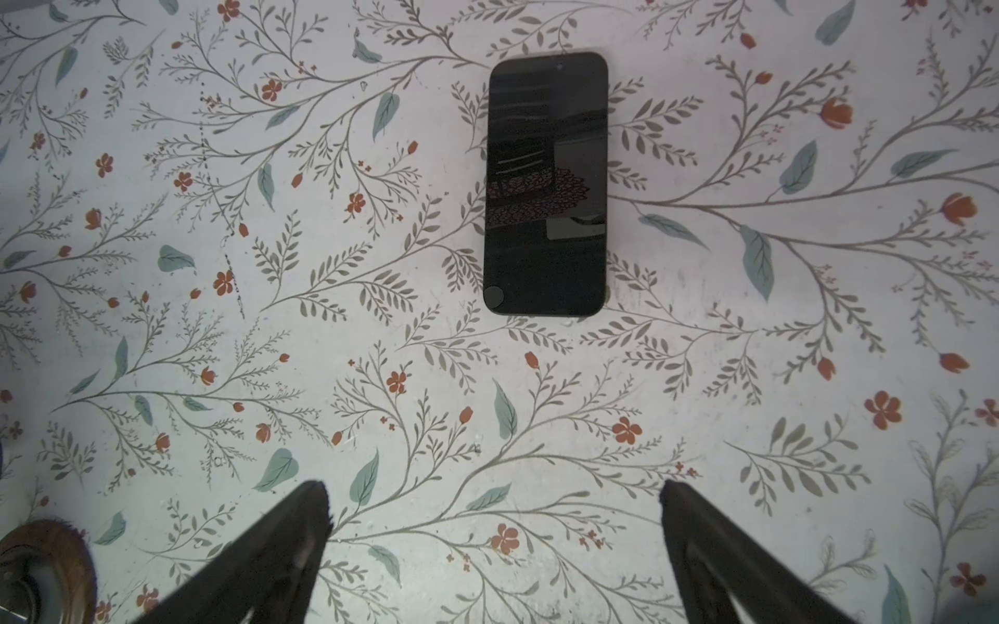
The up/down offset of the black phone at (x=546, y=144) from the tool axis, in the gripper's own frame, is 3 in up.
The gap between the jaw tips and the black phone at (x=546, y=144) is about 7 in.
